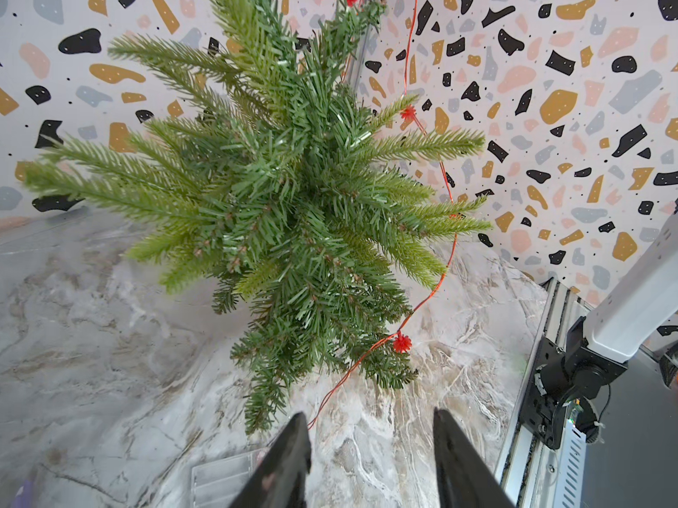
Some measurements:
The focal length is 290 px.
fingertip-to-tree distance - 15.0 centimetres
